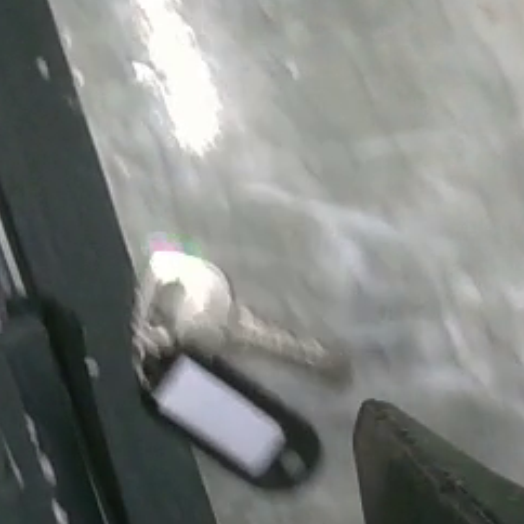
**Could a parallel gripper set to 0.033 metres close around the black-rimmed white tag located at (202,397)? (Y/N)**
Y

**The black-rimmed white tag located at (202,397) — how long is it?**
0.048 metres

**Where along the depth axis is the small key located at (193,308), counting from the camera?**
0.206 metres

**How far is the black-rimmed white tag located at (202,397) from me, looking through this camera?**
0.208 metres

